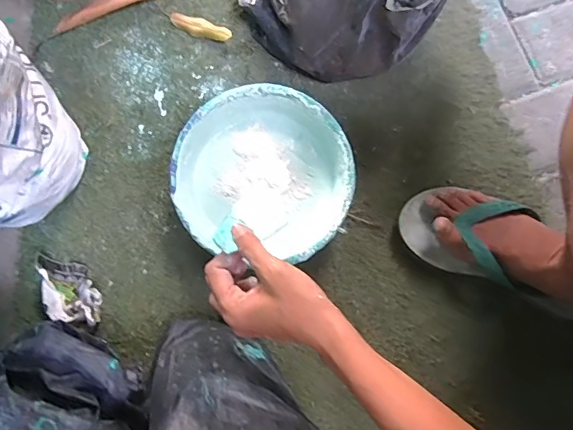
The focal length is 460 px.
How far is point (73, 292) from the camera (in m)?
0.50
